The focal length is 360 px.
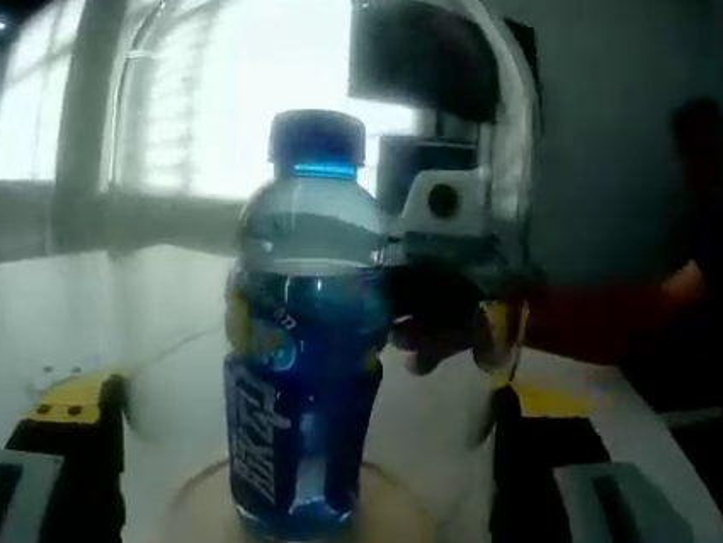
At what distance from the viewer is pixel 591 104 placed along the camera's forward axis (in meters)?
0.92

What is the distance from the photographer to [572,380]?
390 mm

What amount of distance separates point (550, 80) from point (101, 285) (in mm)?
1396

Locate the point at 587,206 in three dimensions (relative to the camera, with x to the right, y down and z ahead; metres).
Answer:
(0.740, -0.182, 0.986)

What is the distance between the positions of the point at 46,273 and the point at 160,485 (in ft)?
2.31

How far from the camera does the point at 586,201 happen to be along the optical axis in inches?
38.82

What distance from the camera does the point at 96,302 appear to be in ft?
1.64

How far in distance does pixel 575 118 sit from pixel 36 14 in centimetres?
425.2

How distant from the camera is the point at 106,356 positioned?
33.9 cm

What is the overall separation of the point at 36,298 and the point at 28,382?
1.027ft

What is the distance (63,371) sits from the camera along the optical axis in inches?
10.68

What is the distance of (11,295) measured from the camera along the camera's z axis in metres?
0.41

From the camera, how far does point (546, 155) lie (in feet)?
3.34

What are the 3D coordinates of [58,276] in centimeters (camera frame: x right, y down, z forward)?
(-64.7, 3.1, 57.8)

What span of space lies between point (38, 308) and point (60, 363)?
0.21 meters

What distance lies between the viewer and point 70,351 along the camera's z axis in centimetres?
31.8

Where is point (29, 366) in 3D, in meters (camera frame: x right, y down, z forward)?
(-0.347, 0.118, 0.254)

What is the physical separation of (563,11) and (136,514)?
5.091 ft
